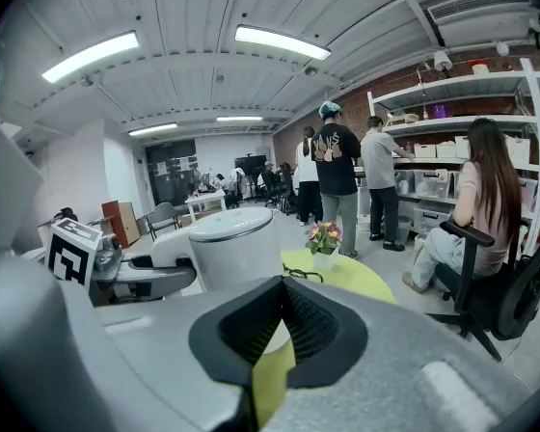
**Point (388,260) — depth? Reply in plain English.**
The camera is separated from point (388,260) by 117.1 centimeters.

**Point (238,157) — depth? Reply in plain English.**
The camera is separated from point (238,157) by 451.6 centimeters.

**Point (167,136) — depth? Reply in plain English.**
The camera is separated from point (167,136) by 350.2 centimeters.

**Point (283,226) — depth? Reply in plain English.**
The camera is separated from point (283,226) by 261.7 centimeters.

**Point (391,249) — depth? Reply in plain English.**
The camera is separated from point (391,249) by 129.4 centimeters.

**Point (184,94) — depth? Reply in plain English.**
The camera is separated from point (184,94) by 219.5 centimeters.

